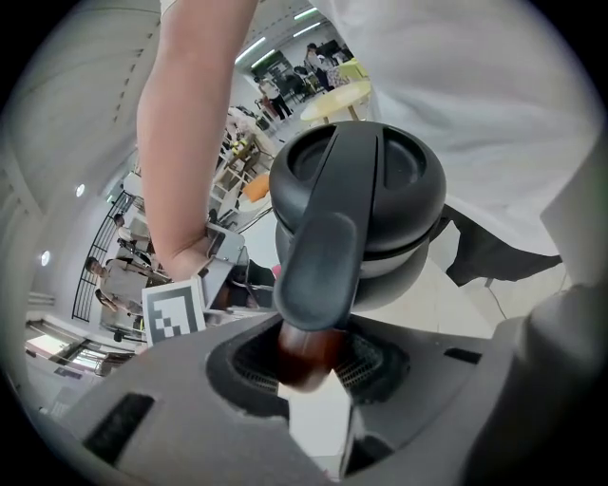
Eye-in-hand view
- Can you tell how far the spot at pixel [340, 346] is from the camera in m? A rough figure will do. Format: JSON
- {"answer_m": 0.08}
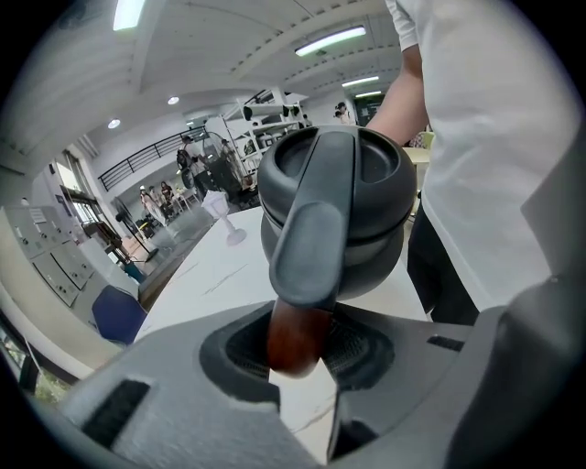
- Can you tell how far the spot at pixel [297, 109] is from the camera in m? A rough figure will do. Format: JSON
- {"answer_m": 2.77}
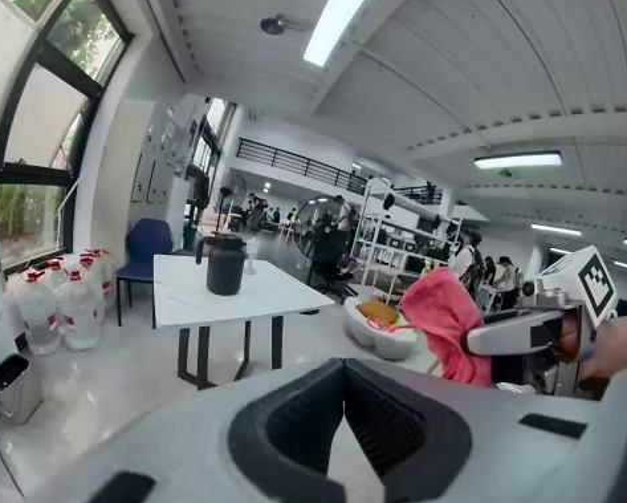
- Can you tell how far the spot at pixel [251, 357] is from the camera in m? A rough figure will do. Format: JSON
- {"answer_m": 1.42}
